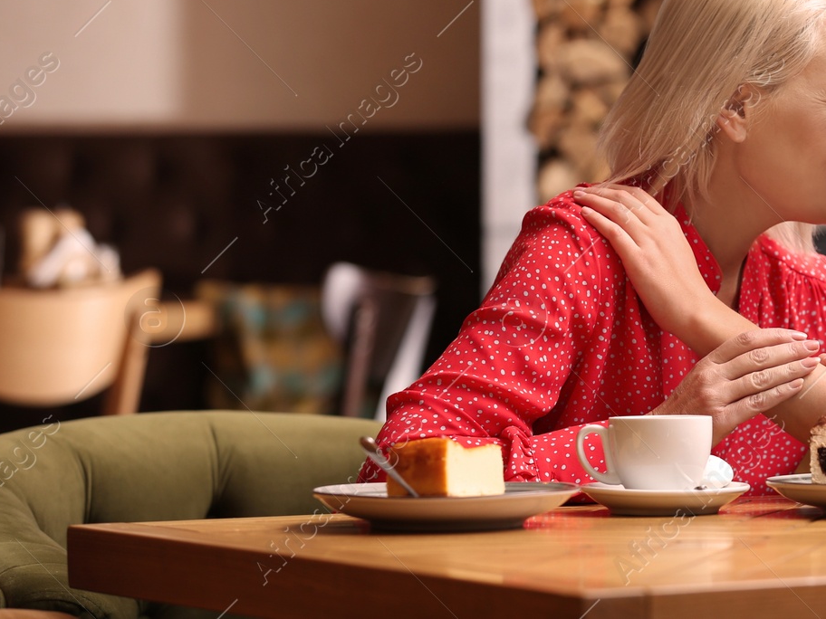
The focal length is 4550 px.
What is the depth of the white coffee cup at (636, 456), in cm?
340.4
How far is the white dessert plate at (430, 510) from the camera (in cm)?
329.7
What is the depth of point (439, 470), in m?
3.312
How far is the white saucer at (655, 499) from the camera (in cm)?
339.0
